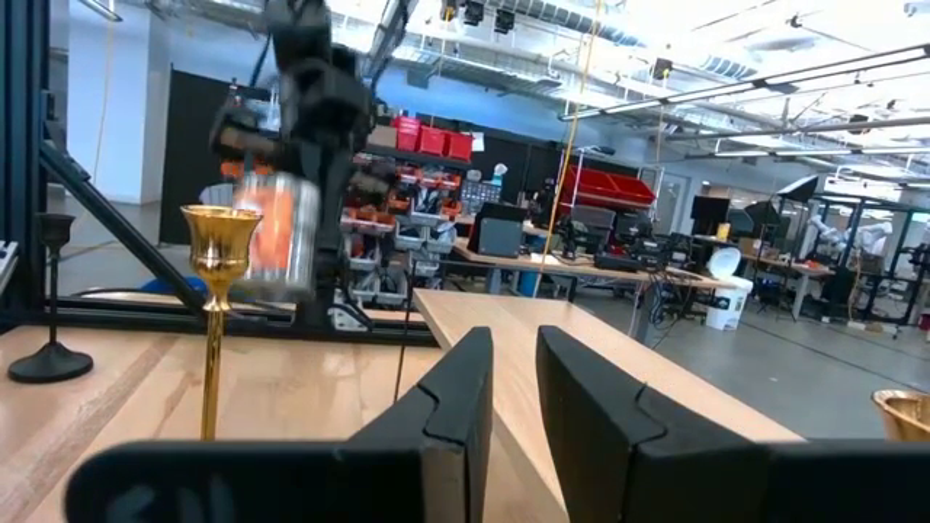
Prompt: Report fingertip-to-gold cup at (221, 225) range.
Options: 33.9 cm | 7.0 cm | 15.4 cm
Response: 15.4 cm

